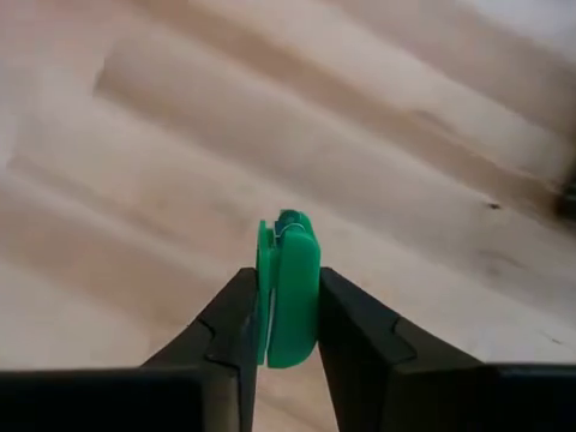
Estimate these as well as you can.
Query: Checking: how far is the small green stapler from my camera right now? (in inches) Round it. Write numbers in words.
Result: four inches
